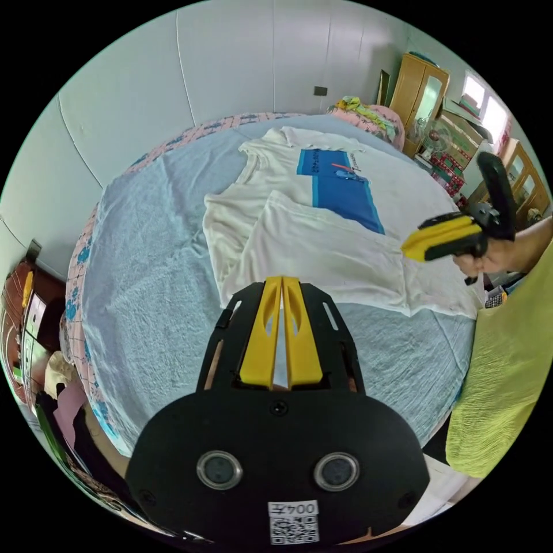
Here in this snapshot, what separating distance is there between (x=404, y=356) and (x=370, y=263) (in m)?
0.189

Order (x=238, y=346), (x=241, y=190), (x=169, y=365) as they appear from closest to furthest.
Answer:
(x=238, y=346) → (x=169, y=365) → (x=241, y=190)

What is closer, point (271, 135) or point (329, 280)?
point (329, 280)

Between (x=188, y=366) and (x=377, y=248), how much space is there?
0.416m

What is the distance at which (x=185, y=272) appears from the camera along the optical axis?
27.8cm

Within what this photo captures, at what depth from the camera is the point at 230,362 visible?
0.209 feet

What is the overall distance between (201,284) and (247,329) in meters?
0.226

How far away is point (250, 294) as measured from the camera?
101mm

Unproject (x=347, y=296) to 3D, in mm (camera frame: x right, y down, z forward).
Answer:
(115, 26, 261)

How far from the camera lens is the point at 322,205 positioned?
0.341 metres

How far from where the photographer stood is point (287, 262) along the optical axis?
285 mm

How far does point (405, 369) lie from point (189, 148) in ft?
3.278

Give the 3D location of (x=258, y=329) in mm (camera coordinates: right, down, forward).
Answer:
(-10, 24, 79)

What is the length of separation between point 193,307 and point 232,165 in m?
0.431

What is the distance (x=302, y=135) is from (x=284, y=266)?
62.6 centimetres

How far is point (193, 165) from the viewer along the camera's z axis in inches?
16.84

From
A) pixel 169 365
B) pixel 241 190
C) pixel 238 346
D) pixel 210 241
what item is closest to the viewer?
pixel 238 346

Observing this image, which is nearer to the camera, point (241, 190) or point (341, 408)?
point (341, 408)

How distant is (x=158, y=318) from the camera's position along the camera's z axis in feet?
0.799

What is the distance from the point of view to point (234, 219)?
308 mm

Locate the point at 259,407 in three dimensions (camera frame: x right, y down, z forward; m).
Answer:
(-0.007, 0.043, 0.046)

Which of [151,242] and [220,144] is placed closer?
[151,242]

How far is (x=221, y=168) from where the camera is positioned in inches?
16.17
